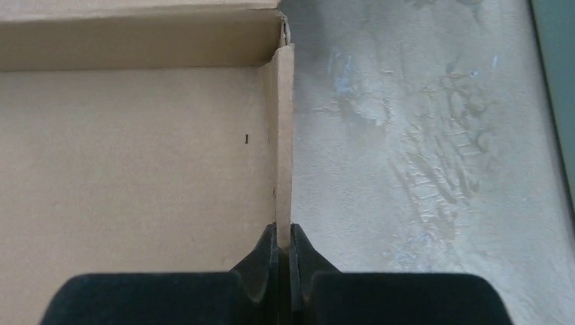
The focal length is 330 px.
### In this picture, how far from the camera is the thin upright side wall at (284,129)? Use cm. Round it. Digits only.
12

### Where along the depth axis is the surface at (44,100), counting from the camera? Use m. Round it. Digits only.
0.17

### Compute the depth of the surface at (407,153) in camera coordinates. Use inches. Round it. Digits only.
7

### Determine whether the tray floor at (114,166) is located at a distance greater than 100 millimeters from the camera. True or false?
True.

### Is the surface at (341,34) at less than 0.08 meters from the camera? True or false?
False.

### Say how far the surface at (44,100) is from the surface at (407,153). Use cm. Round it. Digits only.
19

